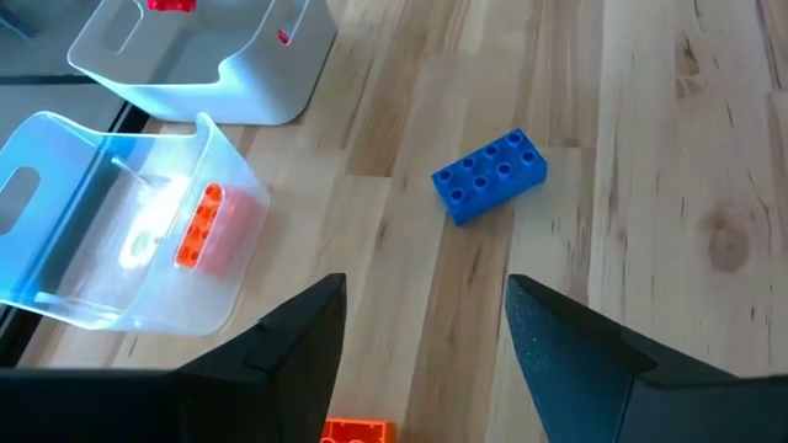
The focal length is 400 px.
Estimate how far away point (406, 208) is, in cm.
27.2
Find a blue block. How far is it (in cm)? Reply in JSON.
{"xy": [505, 167], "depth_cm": 24.1}
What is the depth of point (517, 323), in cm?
10.0
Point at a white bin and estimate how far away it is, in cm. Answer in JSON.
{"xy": [198, 62], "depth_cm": 40.0}
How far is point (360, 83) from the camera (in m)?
0.334
